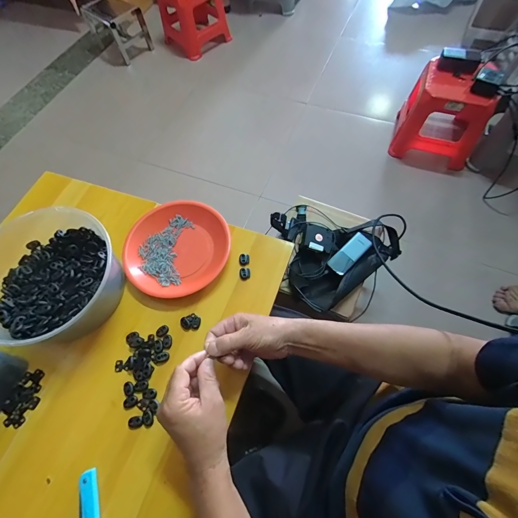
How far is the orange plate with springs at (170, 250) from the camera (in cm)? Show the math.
Edge pixels: (122, 250), (230, 250)
Physical span ≈ 19.9 cm
Apparent span = 230 - 122 = 108 px
Focal length ≈ 300 px
Distance from the camera = focal length * physical span / apparent span = 300 * 19.9 / 108 = 55.3 cm
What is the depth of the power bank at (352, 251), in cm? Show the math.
Edge pixels: (333, 270), (366, 237)
Physical span ≈ 12.6 cm
Apparent span = sqrt((366 - 333)^2 + (270 - 237)^2) = 47 px
Distance from the camera = focal length * physical span / apparent span = 300 * 12.6 / 47 = 80.4 cm
